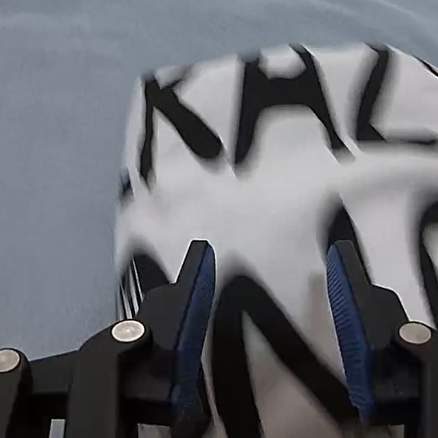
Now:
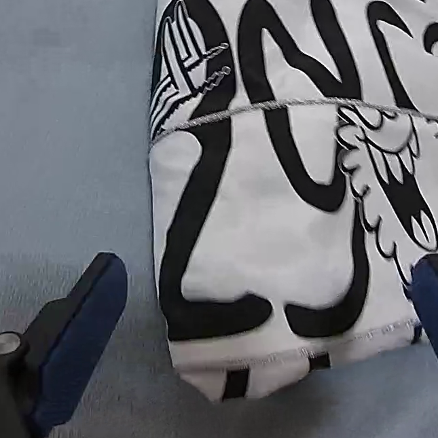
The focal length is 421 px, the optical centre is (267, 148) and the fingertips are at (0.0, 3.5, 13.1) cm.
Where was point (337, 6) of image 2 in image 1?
[366, 235]
